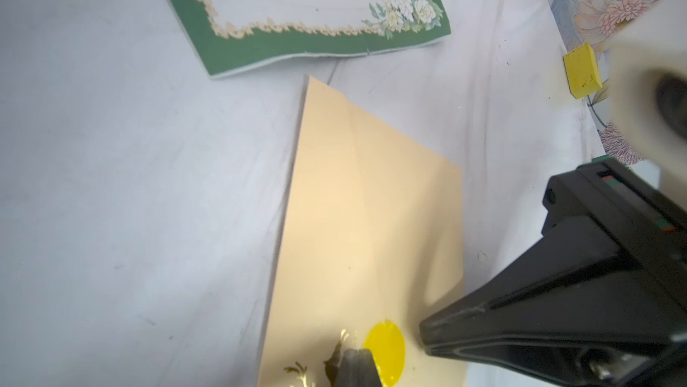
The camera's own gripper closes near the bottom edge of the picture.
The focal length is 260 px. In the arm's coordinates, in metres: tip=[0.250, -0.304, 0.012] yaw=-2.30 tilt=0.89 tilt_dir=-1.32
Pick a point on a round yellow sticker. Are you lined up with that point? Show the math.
Round yellow sticker: pixel (386, 353)
Going straight down, the gripper lands at: (354, 363)
Gap right in the picture ≈ 0.016 m
Gap up in the picture ≈ 0.001 m
Picture right, in the arm's axes = (cos(yaw), sin(yaw)) = (cos(-2.30), sin(-2.30)) = (-0.666, -0.746)
Picture up, in the arm's axes = (-sin(yaw), cos(yaw)) = (0.746, -0.666)
Move = gap right * picture right + gap up * picture up = 0.016 * (-0.666, -0.746) + 0.001 * (0.746, -0.666) = (-0.010, -0.013) m
New position = tip + move = (0.250, -0.304) + (-0.010, -0.013) = (0.240, -0.317) m
Distance to move = sqrt((-0.010)^2 + (-0.013)^2) = 0.016 m
Lined up (within 0.02 m)? 0.016 < 0.02, so yes
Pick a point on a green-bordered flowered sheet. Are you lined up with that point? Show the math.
Green-bordered flowered sheet: pixel (314, 42)
Going straight down, the gripper lands at: (354, 363)
Gap right in the picture ≈ -0.023 m
Gap up in the picture ≈ 0.125 m
Picture right, in the arm's axes = (cos(yaw), sin(yaw)) = (cos(-2.30), sin(-2.30)) = (-0.666, -0.746)
Picture up, in the arm's axes = (-sin(yaw), cos(yaw)) = (0.746, -0.666)
Move = gap right * picture right + gap up * picture up = -0.023 * (-0.666, -0.746) + 0.125 * (0.746, -0.666) = (0.109, -0.066) m
New position = tip + move = (0.250, -0.304) + (0.109, -0.066) = (0.359, -0.370) m
Distance to move = sqrt(0.109^2 + (-0.066)^2) = 0.127 m
Lined up (within 0.02 m)? 0.127 >= 0.02, so no
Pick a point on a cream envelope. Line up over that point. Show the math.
Cream envelope: pixel (372, 235)
Going straight down, the gripper lands at: (354, 363)
Gap right in the picture ≈ 0.009 m
Gap up in the picture ≈ 0.047 m
Picture right, in the arm's axes = (cos(yaw), sin(yaw)) = (cos(-2.30), sin(-2.30)) = (-0.666, -0.746)
Picture up, in the arm's axes = (-sin(yaw), cos(yaw)) = (0.746, -0.666)
Move = gap right * picture right + gap up * picture up = 0.009 * (-0.666, -0.746) + 0.047 * (0.746, -0.666) = (0.029, -0.038) m
New position = tip + move = (0.250, -0.304) + (0.029, -0.038) = (0.279, -0.342) m
Distance to move = sqrt(0.029^2 + (-0.038)^2) = 0.048 m
Lined up already (within 0.02 m)? 0.048 >= 0.02, so no
